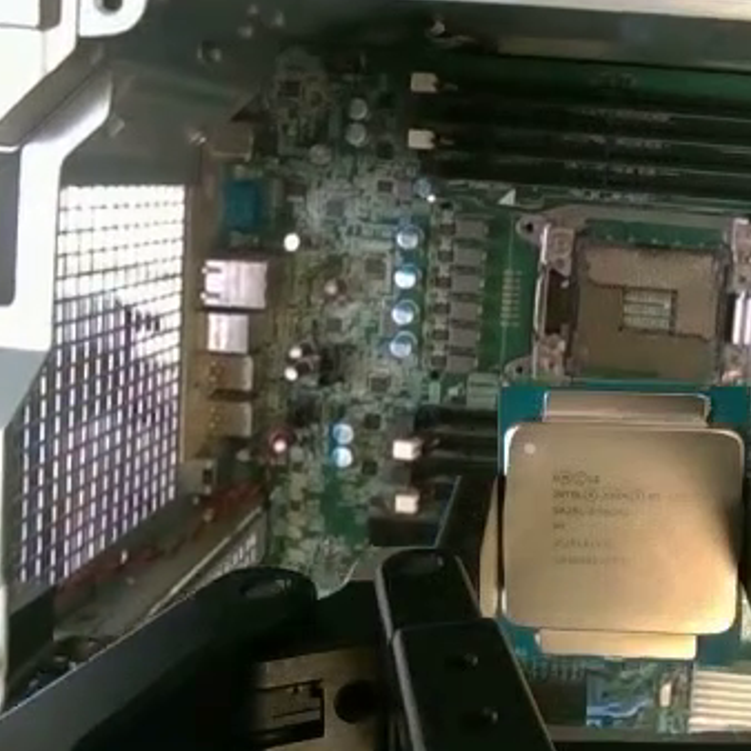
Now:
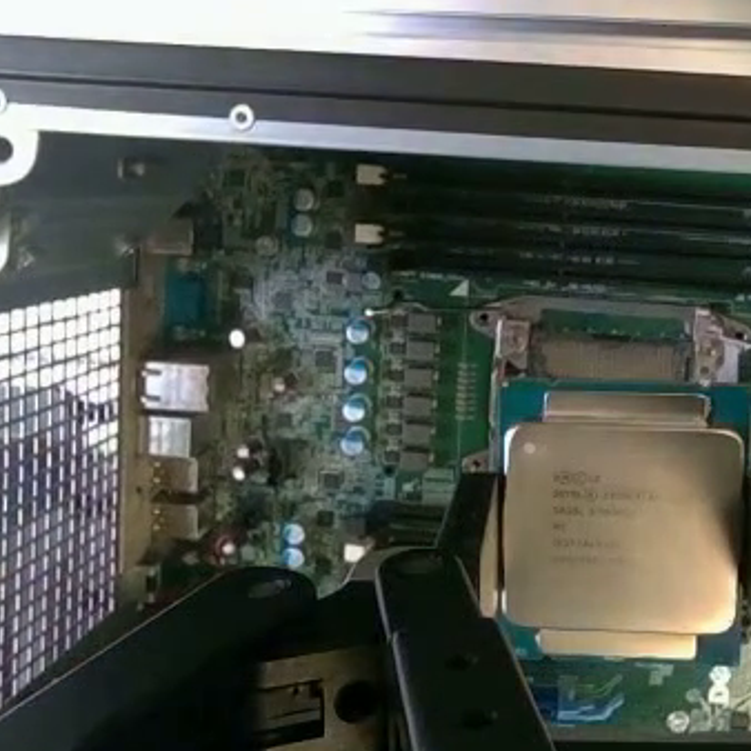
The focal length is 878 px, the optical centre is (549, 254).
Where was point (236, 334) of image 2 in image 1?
[291, 237]
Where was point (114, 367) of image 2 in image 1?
[178, 262]
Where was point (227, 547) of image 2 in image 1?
[279, 445]
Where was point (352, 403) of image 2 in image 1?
[400, 307]
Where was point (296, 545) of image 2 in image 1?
[345, 445]
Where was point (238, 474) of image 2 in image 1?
[291, 374]
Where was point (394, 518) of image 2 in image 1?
[440, 419]
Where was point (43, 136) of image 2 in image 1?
out of view
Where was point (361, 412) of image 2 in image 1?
[409, 316]
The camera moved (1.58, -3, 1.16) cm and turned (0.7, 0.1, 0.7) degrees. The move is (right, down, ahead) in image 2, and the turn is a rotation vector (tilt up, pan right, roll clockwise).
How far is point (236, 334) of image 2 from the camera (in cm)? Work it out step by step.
Same point in image 1: (291, 237)
Lens distortion: small
With the camera's turn undone = (291, 237) rotated by (-0.7, -0.1, -0.7) degrees = (289, 251)
Parallax in y = 251 − 334 = -83 px
Pixels from centre = 251 − 254 = -3 px
Depth = (focal length × move down − pixels from centre × move ahead) ÷ parallax = (878 × (-3) − (-3) × 1.16) ÷ (-83) = (-2634 − (-3.48)) ÷ (-83) = -2630.52 ÷ (-83) = 31.7 cm
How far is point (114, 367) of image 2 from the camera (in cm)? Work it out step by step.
Same point in image 1: (178, 262)
Lens distortion: small
With the camera's turn undone = (178, 262) rotated by (-0.7, -0.1, -0.7) degrees = (176, 277)
Parallax in y = 277 − 367 = -90 px
Pixels from centre = 277 − 254 = 23 px
Depth = (focal length × move down − pixels from centre × move ahead) ÷ parallax = (878 × (-3) − 23 × 1.16) ÷ (-90) = (-2634 − 26.68) ÷ (-90) = -2660.68 ÷ (-90) = 29.6 cm
